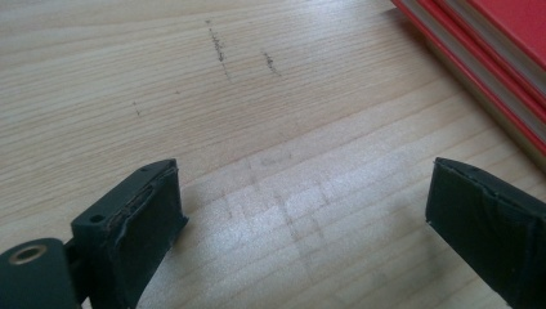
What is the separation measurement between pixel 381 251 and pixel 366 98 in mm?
66

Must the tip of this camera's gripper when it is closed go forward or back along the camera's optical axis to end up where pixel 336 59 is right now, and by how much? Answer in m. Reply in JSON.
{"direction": "forward", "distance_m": 0.022}

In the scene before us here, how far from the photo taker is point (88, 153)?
0.114 meters

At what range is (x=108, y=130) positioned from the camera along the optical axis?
118 mm

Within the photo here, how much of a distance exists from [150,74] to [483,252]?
0.141 meters

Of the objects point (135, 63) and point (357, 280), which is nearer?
point (357, 280)

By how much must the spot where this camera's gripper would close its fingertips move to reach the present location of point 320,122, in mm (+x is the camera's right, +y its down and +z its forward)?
(11, -21, 7)

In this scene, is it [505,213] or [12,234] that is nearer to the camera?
[505,213]

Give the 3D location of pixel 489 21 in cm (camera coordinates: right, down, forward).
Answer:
(8.2, -5.0, 10.5)

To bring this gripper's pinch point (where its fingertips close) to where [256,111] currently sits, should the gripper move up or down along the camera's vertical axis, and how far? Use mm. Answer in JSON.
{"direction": "up", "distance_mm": 26}

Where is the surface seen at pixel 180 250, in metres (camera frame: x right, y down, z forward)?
(-0.033, 0.034, 0.098)

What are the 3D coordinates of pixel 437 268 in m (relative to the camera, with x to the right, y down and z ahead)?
(0.057, 0.040, 0.097)

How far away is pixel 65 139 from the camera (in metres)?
0.116

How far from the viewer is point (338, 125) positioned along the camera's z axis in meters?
0.120

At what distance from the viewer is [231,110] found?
12.3cm

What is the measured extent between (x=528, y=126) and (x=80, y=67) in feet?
0.638

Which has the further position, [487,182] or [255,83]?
[255,83]

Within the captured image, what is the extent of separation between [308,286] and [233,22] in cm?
12.9

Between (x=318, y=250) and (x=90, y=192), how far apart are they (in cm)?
8.9

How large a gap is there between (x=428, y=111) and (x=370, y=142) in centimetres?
3.3

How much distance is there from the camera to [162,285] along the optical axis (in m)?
0.094

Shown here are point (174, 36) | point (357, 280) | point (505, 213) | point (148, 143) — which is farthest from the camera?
point (174, 36)

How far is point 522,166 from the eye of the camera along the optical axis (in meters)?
0.113

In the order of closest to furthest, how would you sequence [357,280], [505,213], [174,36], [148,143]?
[505,213]
[357,280]
[148,143]
[174,36]

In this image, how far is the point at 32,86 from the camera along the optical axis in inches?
5.01

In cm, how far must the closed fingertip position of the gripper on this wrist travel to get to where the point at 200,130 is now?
4.5

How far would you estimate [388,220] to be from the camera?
0.340 ft
